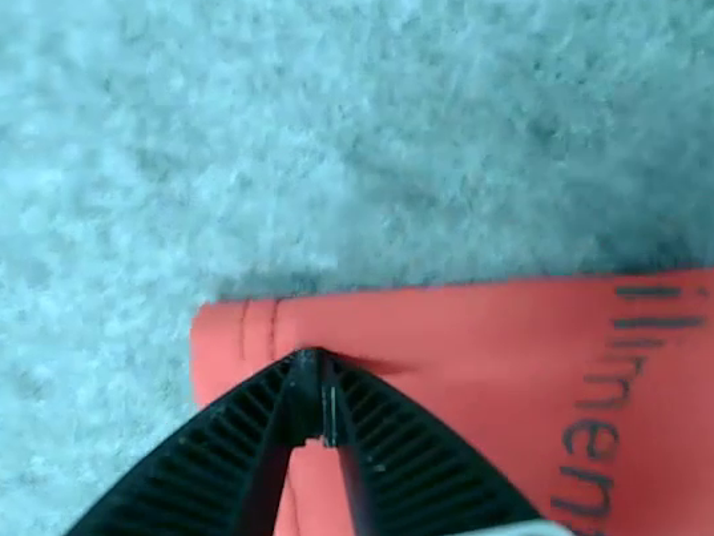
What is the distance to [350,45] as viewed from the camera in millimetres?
109

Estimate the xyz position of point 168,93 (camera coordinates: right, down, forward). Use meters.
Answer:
(-0.035, -0.033, 0.113)

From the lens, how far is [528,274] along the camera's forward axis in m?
0.13

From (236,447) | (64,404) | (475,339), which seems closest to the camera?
(236,447)

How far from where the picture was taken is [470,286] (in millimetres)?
126

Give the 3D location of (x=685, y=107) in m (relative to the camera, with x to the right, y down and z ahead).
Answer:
(0.061, -0.030, 0.114)

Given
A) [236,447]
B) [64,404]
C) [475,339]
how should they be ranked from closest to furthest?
[236,447] < [475,339] < [64,404]

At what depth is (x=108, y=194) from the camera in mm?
122

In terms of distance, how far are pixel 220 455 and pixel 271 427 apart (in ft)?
0.04

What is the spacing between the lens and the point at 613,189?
0.12 m

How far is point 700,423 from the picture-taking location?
13.3 centimetres

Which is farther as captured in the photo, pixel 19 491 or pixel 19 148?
pixel 19 491

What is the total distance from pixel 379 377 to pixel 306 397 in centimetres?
1.7

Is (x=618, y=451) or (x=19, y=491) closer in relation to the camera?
(x=618, y=451)

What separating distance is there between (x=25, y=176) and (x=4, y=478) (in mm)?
90

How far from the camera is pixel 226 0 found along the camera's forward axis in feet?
0.35

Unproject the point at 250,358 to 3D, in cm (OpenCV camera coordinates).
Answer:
(-2.3, 1.9, 12.8)

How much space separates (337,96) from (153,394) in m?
0.08

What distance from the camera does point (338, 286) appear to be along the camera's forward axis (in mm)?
130

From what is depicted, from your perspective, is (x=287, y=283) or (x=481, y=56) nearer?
(x=481, y=56)

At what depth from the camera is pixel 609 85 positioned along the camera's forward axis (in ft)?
0.37

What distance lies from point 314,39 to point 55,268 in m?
0.07
